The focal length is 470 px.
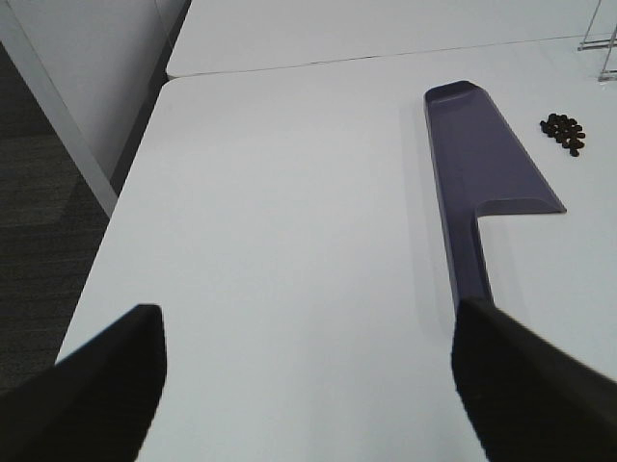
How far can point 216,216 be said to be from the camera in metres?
0.500

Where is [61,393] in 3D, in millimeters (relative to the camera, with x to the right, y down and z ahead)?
(-40, 30, 79)

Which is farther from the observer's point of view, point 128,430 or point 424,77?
point 424,77

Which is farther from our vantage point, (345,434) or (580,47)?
(580,47)

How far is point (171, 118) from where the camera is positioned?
2.070 feet

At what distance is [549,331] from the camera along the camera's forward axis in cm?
37.3

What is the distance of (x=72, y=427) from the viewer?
7.6 cm

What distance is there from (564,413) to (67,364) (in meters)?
0.085

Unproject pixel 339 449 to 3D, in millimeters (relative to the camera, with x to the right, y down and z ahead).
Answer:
(23, 164, 329)

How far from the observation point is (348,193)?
0.501 m

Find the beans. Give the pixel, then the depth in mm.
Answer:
(563,132), 527 mm

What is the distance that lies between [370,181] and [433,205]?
2.83 inches

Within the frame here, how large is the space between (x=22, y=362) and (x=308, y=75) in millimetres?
957

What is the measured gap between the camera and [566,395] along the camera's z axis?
0.252ft

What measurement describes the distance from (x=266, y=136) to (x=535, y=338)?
0.510 meters

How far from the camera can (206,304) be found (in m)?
0.425

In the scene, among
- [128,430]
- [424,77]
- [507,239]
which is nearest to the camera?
[128,430]

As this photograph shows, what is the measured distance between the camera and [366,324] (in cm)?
39.3
